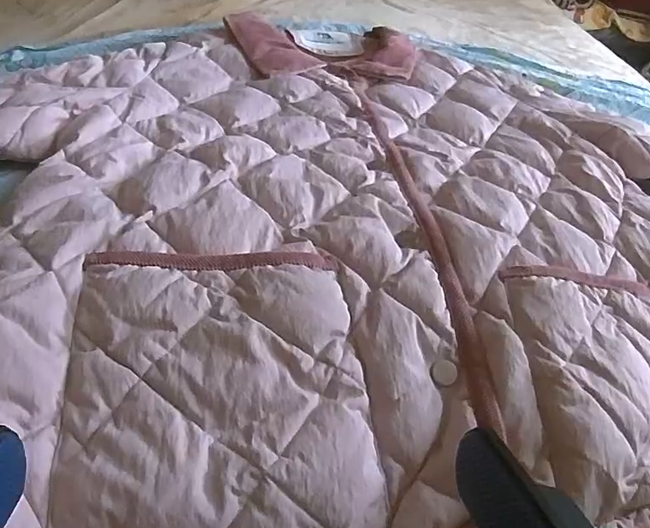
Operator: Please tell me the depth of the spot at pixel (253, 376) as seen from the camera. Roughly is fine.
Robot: 0.24 m
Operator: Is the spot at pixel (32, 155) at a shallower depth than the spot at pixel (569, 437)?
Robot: no
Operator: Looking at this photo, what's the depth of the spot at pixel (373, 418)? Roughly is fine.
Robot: 0.24 m
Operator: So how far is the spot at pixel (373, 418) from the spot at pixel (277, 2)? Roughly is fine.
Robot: 0.82 m
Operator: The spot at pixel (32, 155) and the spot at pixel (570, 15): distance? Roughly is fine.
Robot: 1.74 m
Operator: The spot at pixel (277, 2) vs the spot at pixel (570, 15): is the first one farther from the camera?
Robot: no
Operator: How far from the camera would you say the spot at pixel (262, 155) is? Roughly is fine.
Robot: 0.39 m
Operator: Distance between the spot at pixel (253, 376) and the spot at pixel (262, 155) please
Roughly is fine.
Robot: 0.20 m
